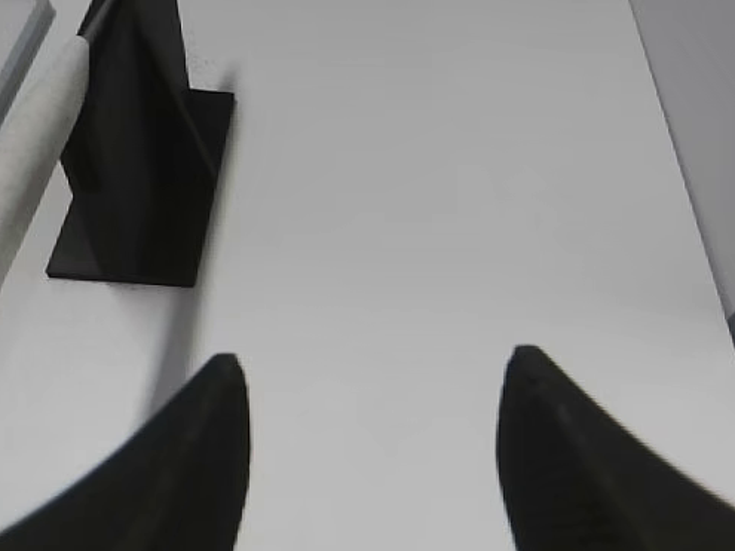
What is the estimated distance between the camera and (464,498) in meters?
0.35

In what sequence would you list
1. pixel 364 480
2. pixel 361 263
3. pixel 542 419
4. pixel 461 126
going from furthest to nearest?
pixel 461 126
pixel 361 263
pixel 364 480
pixel 542 419

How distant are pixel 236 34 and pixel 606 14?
0.967 feet

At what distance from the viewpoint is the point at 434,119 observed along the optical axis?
1.625 feet

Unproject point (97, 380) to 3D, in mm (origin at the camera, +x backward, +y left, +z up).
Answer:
(-366, 133, -52)

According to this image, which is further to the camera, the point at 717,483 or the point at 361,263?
the point at 361,263

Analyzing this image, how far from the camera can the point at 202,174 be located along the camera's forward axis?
439mm

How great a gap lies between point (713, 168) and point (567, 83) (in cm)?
12.5

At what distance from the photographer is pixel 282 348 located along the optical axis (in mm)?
385

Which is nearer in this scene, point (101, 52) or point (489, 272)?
point (101, 52)

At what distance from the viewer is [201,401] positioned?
3.88 inches

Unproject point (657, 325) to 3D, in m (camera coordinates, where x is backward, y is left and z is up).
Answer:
(-0.413, -0.165, -0.029)

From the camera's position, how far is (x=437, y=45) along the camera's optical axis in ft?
1.77

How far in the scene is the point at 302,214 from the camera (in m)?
0.44

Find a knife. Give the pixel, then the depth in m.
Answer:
(12, 217), 0.247 m

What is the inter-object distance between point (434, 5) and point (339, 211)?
22.8cm

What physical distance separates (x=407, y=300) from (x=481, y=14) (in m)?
0.28

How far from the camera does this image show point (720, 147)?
450 mm
